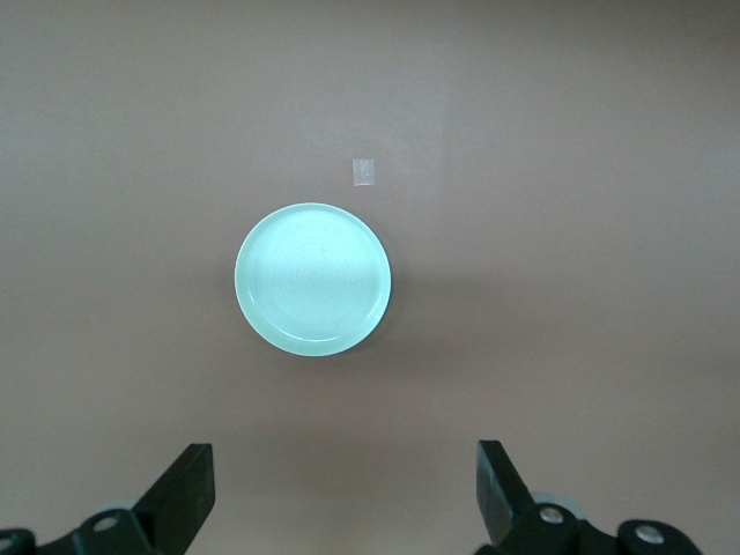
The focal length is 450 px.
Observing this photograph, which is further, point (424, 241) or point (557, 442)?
point (557, 442)

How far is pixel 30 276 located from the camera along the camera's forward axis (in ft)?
1.777

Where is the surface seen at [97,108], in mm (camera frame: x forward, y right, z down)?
(503, -313, -198)

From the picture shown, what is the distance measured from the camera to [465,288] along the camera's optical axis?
1.791 ft

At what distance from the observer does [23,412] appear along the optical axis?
57.7cm

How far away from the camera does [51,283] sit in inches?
21.41

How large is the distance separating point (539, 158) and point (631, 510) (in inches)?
19.19

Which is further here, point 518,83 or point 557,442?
point 557,442

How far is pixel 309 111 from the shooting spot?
1.657 feet

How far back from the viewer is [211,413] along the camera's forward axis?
1.893 ft

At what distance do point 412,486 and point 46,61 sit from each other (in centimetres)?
67.0

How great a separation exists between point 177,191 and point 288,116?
157 millimetres

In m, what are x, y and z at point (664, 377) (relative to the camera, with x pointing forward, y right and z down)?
(0.565, 0.370, 0.121)

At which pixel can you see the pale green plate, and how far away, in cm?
(313, 278), 54.1 cm

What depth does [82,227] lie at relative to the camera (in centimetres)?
53.0

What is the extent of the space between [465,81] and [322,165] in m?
0.186

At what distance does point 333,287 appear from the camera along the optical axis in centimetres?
54.3

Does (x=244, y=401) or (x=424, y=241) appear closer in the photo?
(x=424, y=241)
